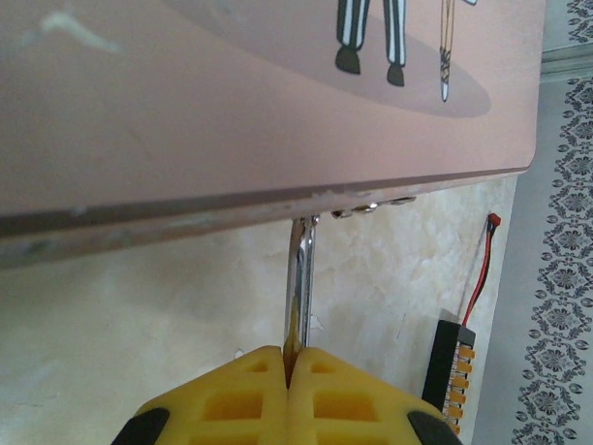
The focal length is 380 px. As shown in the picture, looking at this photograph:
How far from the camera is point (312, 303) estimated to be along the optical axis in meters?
0.198

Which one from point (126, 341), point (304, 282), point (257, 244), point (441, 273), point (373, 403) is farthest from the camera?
point (441, 273)

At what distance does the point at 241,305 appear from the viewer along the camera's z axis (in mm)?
159

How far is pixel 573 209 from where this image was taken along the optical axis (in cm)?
59.0

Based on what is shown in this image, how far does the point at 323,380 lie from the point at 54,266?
0.080m

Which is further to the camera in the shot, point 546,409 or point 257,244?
point 546,409

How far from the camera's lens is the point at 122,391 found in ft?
0.397

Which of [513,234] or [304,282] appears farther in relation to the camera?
[513,234]

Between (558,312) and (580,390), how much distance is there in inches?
4.10

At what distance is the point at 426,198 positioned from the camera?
0.308m

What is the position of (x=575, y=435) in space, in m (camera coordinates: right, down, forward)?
(0.372, 0.284, 0.512)

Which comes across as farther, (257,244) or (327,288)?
(327,288)

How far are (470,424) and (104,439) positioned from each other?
525mm

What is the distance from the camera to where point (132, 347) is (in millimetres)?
122

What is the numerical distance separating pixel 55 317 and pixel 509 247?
66.3 cm

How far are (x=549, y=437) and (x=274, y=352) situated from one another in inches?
24.48

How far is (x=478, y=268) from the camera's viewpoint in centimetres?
44.6

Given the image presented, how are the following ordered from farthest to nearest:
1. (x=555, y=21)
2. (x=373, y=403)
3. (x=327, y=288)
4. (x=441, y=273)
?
(x=555, y=21)
(x=441, y=273)
(x=327, y=288)
(x=373, y=403)

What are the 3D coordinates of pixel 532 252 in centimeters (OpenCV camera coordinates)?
(36.9, 4.7, 60.3)

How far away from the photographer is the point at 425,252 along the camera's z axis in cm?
31.7

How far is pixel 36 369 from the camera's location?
0.330 ft

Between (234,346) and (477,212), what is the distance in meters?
0.352

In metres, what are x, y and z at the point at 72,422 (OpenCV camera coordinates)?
(-0.067, 0.059, 0.109)
